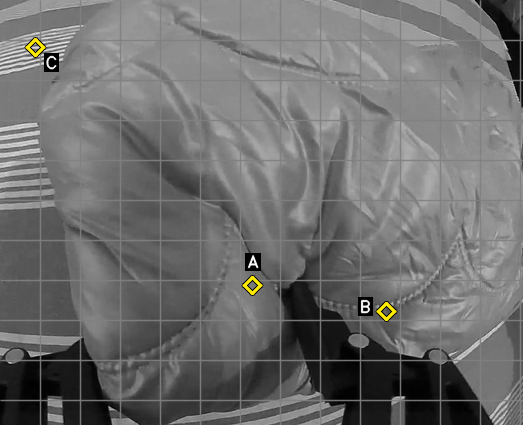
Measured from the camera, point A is 8.7 cm away.
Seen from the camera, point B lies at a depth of 10.5 cm.
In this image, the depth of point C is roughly 16.7 cm.
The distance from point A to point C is 27.9 cm.
